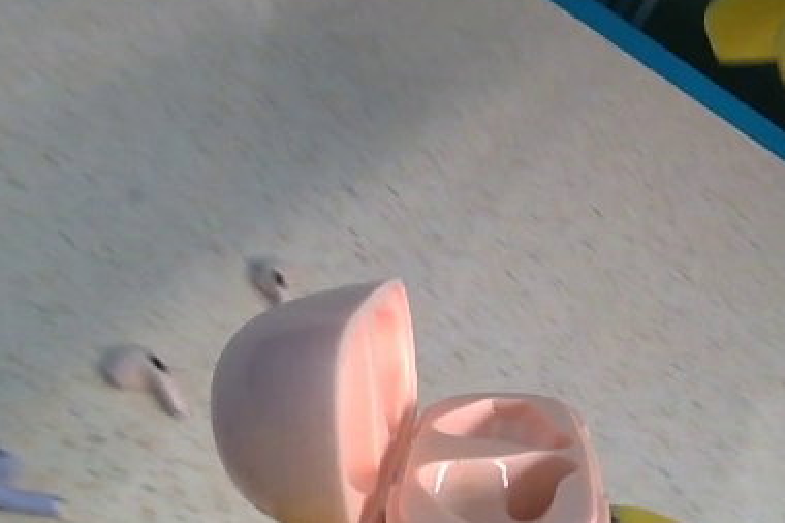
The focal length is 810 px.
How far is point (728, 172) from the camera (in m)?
0.575
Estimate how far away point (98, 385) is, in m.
0.291
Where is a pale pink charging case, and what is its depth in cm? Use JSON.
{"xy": [480, 484], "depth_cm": 8.2}
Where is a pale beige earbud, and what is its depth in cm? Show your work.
Pixel: (131, 368)
Edge pixels: (105, 354), (180, 393)
Size in the image = sqrt((180 - 105)**2 + (393 - 354)**2) = 85 px
Actual size ~ 3.2 cm
Distance = focal length * actual size / size in the image = 810 * 3.2 / 85 = 30.5 cm
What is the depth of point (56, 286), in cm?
31.0
